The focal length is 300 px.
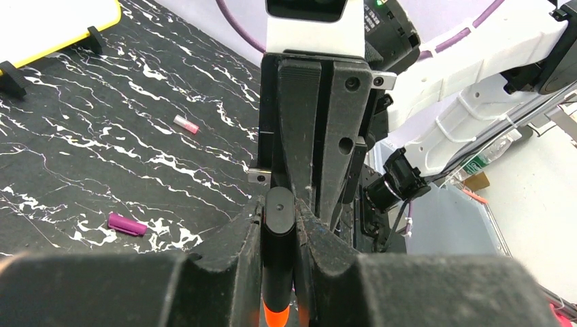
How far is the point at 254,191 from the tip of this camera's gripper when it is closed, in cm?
32.4

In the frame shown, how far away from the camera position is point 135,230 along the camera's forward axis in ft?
1.08

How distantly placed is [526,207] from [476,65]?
8.692 ft

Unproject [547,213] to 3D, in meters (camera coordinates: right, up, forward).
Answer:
(1.949, -0.348, 2.142)

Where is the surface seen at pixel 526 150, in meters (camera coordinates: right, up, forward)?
(2.106, 0.133, 2.509)

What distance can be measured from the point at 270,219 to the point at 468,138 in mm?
452

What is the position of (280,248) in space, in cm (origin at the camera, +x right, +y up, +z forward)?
(-0.1, -3.1, 11.1)

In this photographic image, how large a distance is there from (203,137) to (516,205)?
2760mm

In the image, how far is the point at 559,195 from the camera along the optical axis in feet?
7.04

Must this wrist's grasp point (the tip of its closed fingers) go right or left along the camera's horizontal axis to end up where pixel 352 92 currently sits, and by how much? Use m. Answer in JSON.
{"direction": "right", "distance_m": 0.039}

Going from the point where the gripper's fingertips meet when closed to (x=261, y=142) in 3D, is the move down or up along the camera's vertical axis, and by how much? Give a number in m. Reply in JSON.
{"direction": "up", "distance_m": 0.034}

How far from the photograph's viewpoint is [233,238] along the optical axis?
9.0 centimetres

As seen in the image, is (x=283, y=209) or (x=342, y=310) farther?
(x=283, y=209)

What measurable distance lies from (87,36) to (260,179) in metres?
0.42

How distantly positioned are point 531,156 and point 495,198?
1.488 feet

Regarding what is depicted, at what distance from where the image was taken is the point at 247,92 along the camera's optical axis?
629mm

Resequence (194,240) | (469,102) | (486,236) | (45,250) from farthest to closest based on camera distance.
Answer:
(486,236)
(469,102)
(194,240)
(45,250)

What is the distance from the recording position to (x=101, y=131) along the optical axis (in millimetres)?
388

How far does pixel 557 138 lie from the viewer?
2.37 m

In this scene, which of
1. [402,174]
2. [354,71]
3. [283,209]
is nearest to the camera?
[283,209]

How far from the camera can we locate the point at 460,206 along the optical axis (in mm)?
868

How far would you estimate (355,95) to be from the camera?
0.16 metres

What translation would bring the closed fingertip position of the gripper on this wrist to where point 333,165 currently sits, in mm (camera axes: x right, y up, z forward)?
(30, 18, 11)

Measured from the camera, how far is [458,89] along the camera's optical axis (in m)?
0.32

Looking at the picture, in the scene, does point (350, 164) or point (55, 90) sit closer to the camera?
point (350, 164)

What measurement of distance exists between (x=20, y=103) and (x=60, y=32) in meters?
0.12

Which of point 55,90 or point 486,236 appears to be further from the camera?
point 486,236
